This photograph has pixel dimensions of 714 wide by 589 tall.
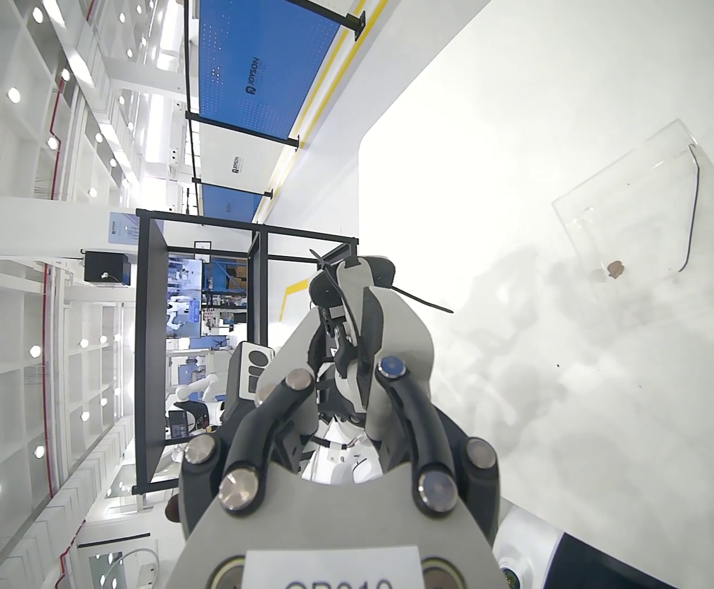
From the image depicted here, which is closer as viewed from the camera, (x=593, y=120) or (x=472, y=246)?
(x=593, y=120)

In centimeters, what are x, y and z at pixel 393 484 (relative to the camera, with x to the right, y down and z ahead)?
(1.1, 4.4, 6.0)

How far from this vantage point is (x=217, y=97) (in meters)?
2.59

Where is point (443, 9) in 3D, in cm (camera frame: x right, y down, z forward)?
(48.7, -143.3, 120.6)

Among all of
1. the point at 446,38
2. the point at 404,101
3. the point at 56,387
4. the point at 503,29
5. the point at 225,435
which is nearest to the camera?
the point at 225,435

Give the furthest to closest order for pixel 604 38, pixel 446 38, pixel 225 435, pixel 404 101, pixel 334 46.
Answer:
pixel 334 46
pixel 446 38
pixel 404 101
pixel 604 38
pixel 225 435

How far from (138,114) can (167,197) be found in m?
1.40

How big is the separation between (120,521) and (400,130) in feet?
18.92

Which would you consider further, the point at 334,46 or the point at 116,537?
the point at 116,537

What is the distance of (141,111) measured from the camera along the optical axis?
4.11 meters

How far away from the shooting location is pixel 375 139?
0.58 meters

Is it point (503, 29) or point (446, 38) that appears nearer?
point (503, 29)

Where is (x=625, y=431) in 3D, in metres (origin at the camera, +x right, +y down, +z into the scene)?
(0.229, 0.113, 0.198)

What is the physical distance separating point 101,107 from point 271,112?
107.60 inches

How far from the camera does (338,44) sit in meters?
2.13

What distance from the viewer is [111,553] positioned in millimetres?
3319

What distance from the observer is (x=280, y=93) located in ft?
8.45

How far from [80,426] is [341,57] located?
599.0 cm

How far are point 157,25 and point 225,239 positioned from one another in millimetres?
3127

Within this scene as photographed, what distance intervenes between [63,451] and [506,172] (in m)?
5.59

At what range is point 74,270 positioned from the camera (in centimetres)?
358.5

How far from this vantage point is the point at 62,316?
3444mm

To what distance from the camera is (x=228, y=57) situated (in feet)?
7.15
